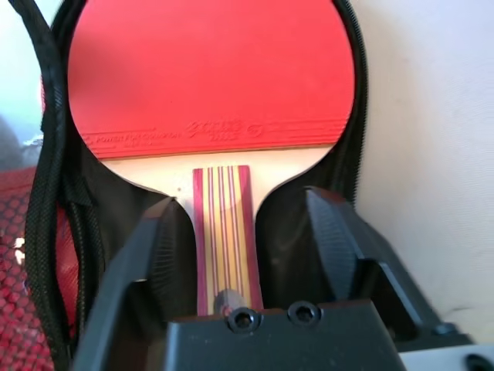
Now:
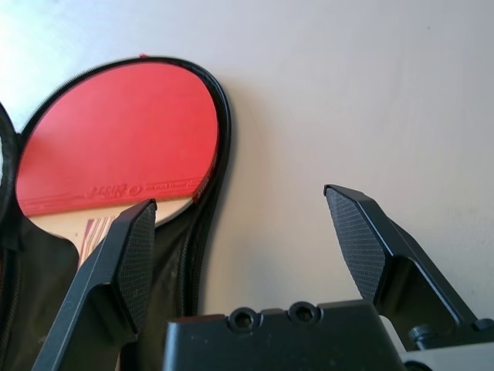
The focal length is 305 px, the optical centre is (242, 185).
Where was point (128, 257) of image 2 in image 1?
on the gripper
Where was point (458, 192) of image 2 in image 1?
out of view
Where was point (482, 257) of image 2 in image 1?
out of view
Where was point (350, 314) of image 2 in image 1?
on the gripper
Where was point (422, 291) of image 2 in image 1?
on the gripper
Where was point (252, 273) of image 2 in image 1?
[415, 262]
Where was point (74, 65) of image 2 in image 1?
out of view
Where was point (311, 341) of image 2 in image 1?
on the gripper
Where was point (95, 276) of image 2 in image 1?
on the gripper
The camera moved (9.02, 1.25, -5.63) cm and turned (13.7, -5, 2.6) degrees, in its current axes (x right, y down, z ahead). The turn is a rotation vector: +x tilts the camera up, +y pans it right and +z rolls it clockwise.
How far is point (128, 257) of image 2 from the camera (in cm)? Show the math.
In image 1: it moves with the camera, so can't triangulate
Depth ≈ 8.9 cm
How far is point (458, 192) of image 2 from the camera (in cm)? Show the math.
In image 1: out of view, so can't triangulate
Depth ≈ 17.1 cm
